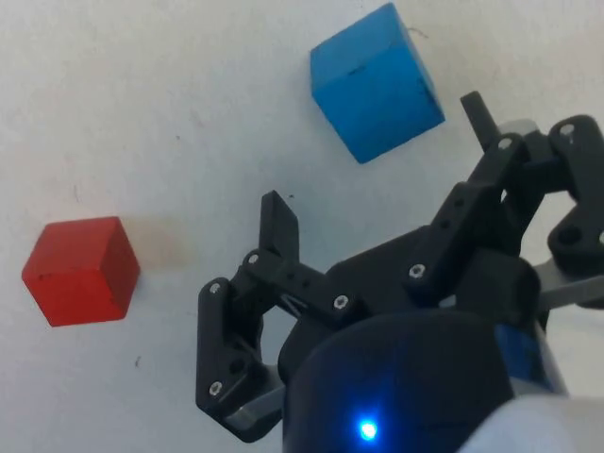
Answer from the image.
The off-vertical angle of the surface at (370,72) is 83 deg.
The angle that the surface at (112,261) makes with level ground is 89 deg.
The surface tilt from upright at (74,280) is 90 deg.
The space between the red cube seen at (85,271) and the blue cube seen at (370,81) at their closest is 166 mm.
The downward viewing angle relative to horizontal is 51 deg.
